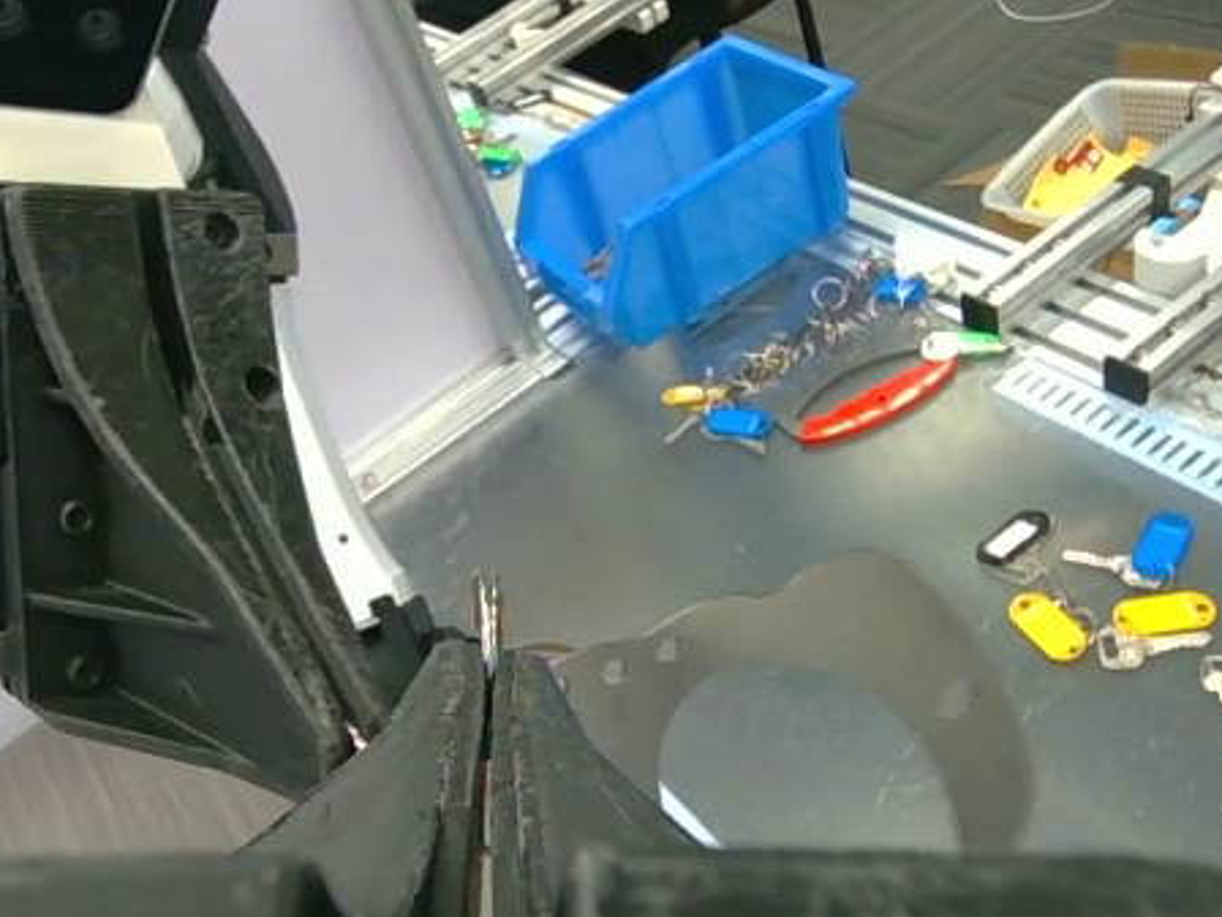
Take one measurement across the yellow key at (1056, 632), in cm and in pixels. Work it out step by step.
True size: about 4.5 cm
Opposite edges: (1015, 597), (1081, 654)
Apparent size = sqrt((1081 - 1015)^2 + (654 - 597)^2) = 87 px
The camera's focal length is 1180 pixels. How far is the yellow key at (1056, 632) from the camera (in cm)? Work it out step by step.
Depth = focal length * true size / apparent size = 1180 * 4.5 / 87 = 61.0 cm
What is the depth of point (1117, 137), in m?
1.70
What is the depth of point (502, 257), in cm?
91.0
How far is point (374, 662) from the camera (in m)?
0.19
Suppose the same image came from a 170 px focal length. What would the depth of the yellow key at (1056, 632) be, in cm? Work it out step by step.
Depth = focal length * true size / apparent size = 170 * 4.5 / 87 = 8.8 cm
